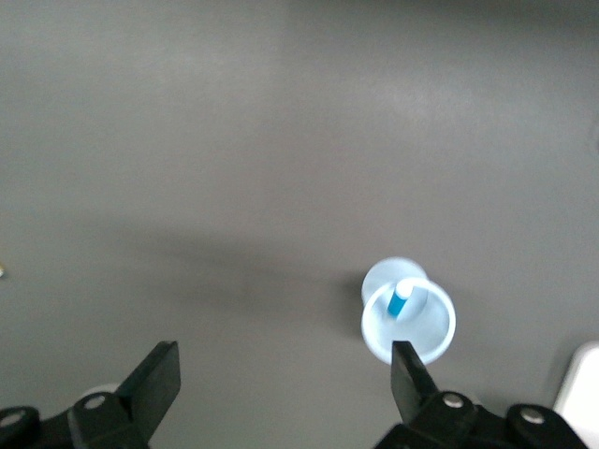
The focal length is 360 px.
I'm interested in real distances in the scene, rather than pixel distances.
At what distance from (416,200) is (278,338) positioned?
25.0 centimetres

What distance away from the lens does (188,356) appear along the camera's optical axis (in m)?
0.498

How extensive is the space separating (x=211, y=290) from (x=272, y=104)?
0.249 meters

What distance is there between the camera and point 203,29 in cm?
42.0

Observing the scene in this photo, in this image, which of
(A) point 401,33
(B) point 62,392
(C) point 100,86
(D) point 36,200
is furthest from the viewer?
(B) point 62,392

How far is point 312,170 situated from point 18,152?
38.6 cm

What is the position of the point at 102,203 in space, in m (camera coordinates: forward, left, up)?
(0.470, 0.261, 0.029)

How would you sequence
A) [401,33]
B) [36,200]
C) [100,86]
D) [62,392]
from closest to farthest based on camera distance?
[401,33] < [100,86] < [36,200] < [62,392]

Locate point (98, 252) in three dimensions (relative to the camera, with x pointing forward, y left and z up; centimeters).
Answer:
(48.3, 27.3, -3.5)

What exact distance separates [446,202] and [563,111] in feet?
0.518

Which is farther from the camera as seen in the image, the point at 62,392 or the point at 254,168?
the point at 62,392

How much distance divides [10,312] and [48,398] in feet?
0.459

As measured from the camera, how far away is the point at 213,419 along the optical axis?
20.14 inches

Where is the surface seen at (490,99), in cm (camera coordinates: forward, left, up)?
(40.3, -21.2, 14.2)

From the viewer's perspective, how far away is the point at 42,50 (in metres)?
0.442

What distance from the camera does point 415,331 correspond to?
1.344ft

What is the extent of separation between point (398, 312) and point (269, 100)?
0.948ft

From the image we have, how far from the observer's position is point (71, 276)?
493 millimetres

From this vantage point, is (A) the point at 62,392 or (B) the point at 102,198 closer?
(B) the point at 102,198

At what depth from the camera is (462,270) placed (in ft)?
1.445

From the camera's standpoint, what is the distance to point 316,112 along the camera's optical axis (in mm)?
424

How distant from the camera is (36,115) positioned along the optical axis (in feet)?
1.502

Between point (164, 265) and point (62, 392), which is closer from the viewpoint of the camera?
point (164, 265)
